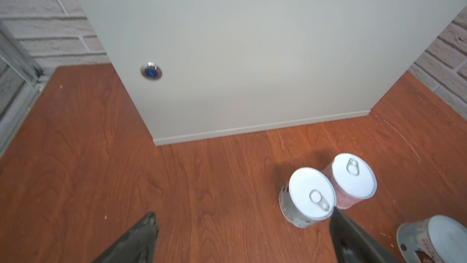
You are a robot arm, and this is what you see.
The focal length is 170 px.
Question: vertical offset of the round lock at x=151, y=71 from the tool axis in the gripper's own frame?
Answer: 3.6 cm up.

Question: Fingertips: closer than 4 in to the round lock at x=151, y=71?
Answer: Nope.

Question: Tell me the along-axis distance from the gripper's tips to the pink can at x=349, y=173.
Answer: 16.8 cm.

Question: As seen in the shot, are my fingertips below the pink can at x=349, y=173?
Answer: Yep.

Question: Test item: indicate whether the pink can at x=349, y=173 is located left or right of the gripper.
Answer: Right.

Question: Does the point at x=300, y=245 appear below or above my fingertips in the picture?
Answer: Below.

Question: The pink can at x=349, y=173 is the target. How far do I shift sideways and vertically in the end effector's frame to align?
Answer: 18.6 cm right / 12.7 cm down.

